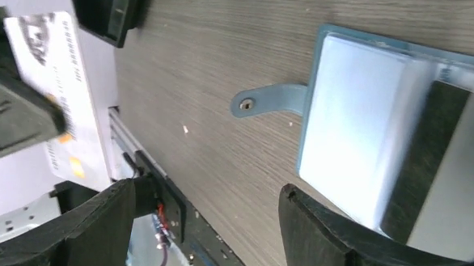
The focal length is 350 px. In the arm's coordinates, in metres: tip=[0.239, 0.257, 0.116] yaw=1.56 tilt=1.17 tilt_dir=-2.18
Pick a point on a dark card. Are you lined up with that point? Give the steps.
Dark card: at (422, 160)
Where the gripper would land if it went straight down: (361, 153)
Gap right in the image: about 0.034 m
Gap up in the image: about 0.007 m
Image right, in the arm's axes = (cos(yaw), sin(yaw)) = (cos(1.56), sin(1.56)) = (0.011, 1.000)
Image up, in the arm's axes = (-sin(yaw), cos(yaw)) = (-1.000, 0.011)
Move = gap right * image right + gap up * image up = 0.034 * (0.011, 1.000) + 0.007 * (-1.000, 0.011) = (-0.007, 0.034) m
Goal = tip + move = (0.239, 0.257) + (-0.007, 0.034) = (0.232, 0.291) m
Length of the move = sqrt((-0.007)^2 + 0.034^2) = 0.035 m
Lined up (within 0.02 m)? 0.035 >= 0.02, so no
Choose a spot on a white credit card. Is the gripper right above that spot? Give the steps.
White credit card: at (57, 86)
Where the gripper would land if it went straight down: (361, 153)
Gap right in the image: about -0.051 m
Gap up in the image: about 0.040 m
Image right, in the arm's axes = (cos(yaw), sin(yaw)) = (cos(1.56), sin(1.56)) = (0.011, 1.000)
Image up, in the arm's axes = (-sin(yaw), cos(yaw)) = (-1.000, 0.011)
Move = gap right * image right + gap up * image up = -0.051 * (0.011, 1.000) + 0.040 * (-1.000, 0.011) = (-0.041, -0.051) m
Goal = tip + move = (0.239, 0.257) + (-0.041, -0.051) = (0.198, 0.206) m
Length of the move = sqrt((-0.041)^2 + (-0.051)^2) = 0.065 m
Lined up (within 0.02 m)? 0.065 >= 0.02, so no
